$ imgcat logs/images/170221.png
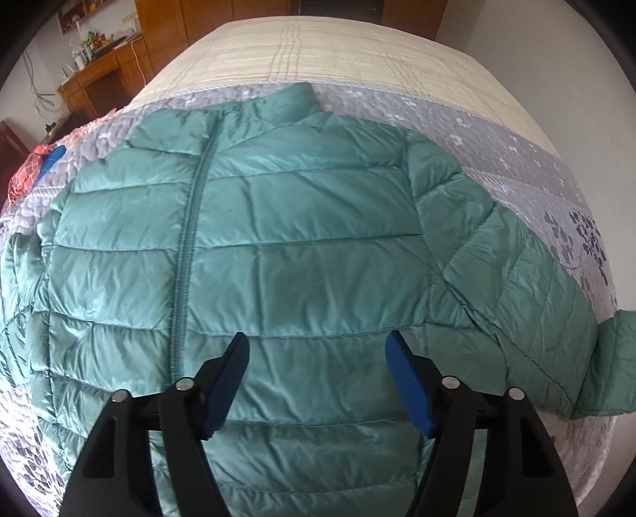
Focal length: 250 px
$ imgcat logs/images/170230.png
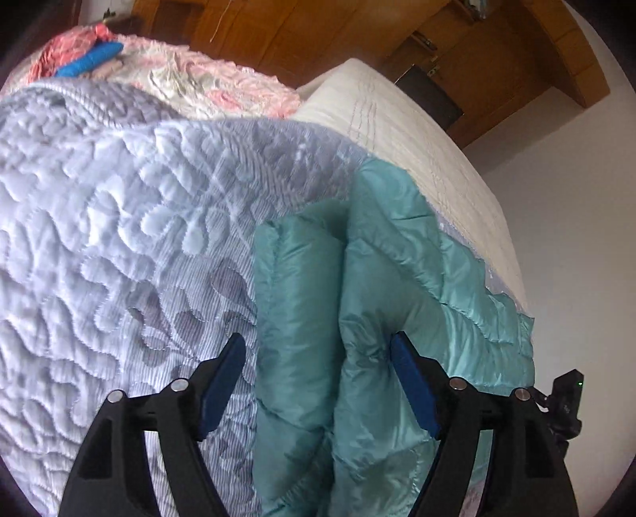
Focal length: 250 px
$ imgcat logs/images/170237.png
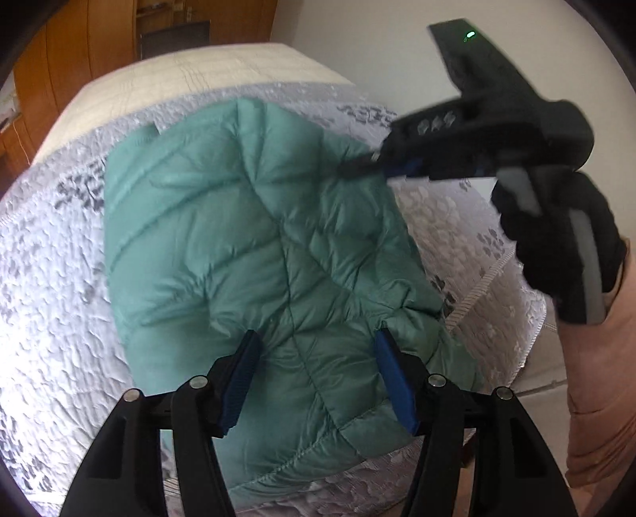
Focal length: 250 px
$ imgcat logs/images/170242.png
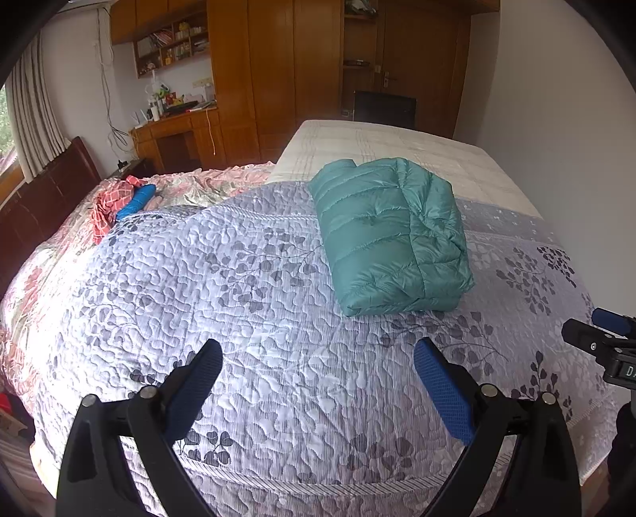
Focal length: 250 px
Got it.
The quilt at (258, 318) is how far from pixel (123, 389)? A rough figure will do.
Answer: About 0.25 meters
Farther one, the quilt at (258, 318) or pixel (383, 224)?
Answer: The quilt at (258, 318)
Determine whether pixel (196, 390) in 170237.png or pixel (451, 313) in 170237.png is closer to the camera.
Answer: Pixel (196, 390) in 170237.png
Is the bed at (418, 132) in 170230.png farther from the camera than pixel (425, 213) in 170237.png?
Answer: Yes
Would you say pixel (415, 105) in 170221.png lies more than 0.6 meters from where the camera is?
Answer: No
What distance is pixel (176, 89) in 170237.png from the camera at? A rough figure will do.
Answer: About 0.42 meters
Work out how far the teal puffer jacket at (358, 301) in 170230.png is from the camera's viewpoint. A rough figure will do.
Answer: About 0.12 meters
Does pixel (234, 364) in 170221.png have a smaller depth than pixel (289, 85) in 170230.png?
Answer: Yes
